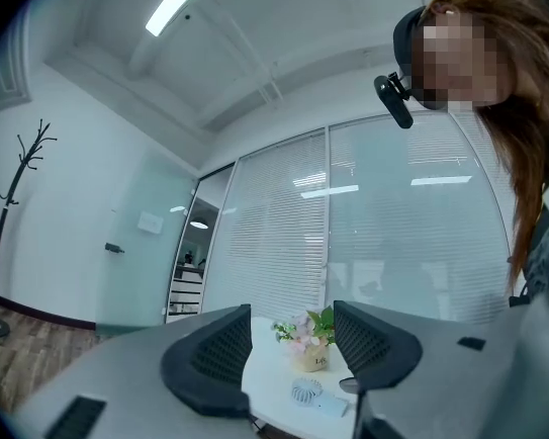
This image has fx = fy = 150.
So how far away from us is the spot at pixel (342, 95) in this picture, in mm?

1261 mm

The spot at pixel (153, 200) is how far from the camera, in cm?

166.8 cm

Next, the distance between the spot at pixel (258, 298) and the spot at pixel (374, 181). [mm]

1085 mm

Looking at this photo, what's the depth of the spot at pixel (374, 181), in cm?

82.3 cm

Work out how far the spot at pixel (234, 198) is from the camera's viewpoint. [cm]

154.0 cm

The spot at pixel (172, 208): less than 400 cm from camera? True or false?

True

